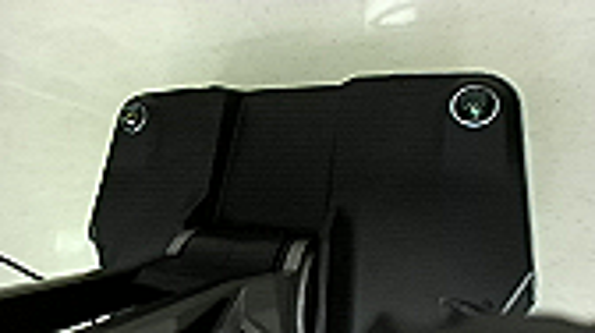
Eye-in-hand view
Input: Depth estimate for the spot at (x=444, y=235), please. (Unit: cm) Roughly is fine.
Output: approximately 38cm
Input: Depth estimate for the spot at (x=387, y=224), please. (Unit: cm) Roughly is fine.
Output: approximately 40cm
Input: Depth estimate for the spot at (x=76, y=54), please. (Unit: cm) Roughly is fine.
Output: approximately 105cm
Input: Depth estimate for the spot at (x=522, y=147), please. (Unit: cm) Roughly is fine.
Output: approximately 38cm
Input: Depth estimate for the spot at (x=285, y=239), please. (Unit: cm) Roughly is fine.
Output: approximately 37cm
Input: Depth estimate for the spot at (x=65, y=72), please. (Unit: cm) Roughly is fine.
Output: approximately 105cm
